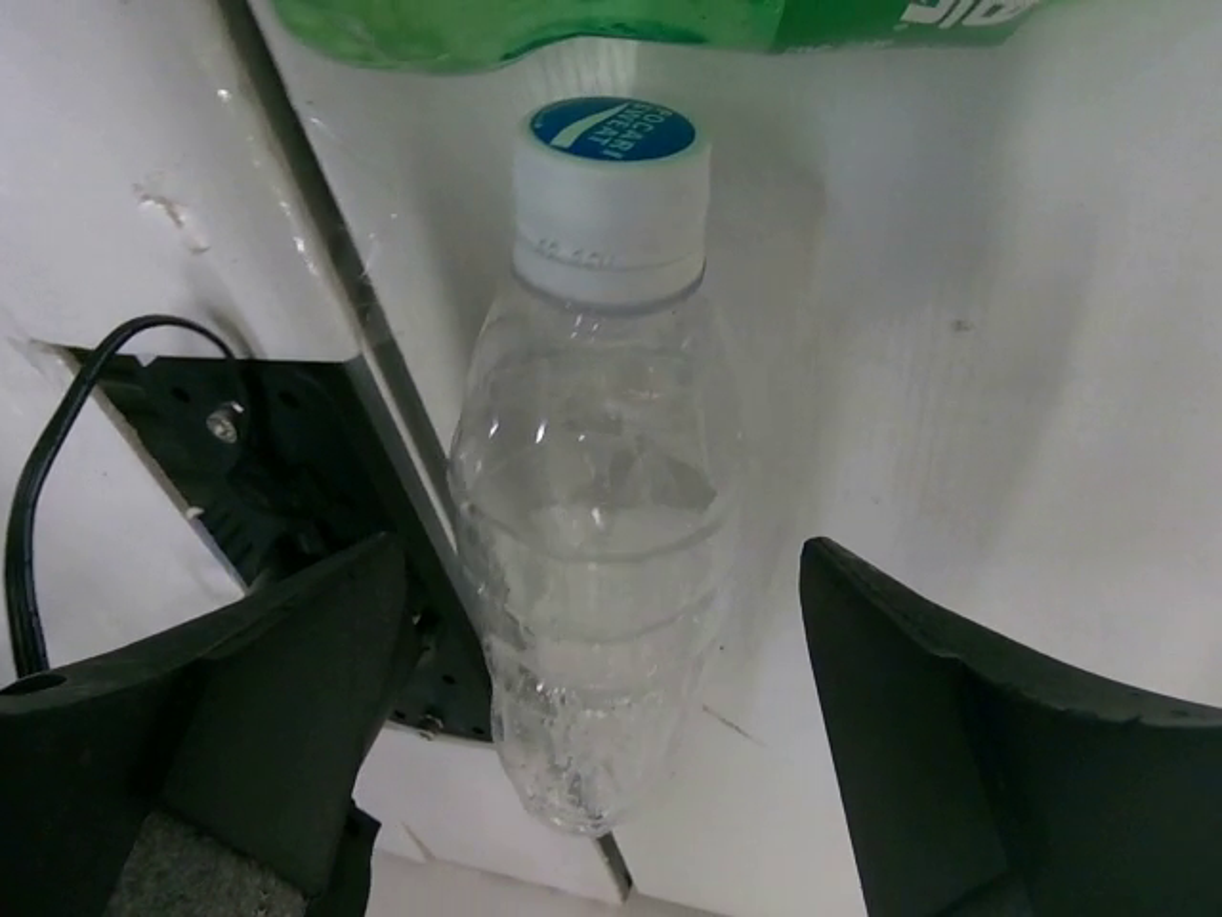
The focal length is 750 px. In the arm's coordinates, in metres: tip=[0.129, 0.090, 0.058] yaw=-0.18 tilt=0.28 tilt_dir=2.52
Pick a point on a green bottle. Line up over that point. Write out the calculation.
Green bottle: pixel (440, 37)
Where the gripper would land: (599, 547)
Gap right in the picture ~ -0.015 m
Gap up in the picture ~ 0.092 m
Picture right, in the arm's axes = (cos(yaw), sin(yaw)) = (cos(-0.18), sin(-0.18)) = (0.984, -0.179)
Picture up, in the arm's axes = (-sin(yaw), cos(yaw)) = (0.179, 0.984)
Move = gap right * picture right + gap up * picture up = -0.015 * (0.984, -0.179) + 0.092 * (0.179, 0.984) = (0.002, 0.093) m
New position = tip + move = (0.129, 0.090) + (0.002, 0.093) = (0.131, 0.183) m
Distance to move = sqrt(0.002**2 + 0.093**2) = 0.093 m
Lined up already (within 0.02 m)? 0.093 >= 0.02, so no
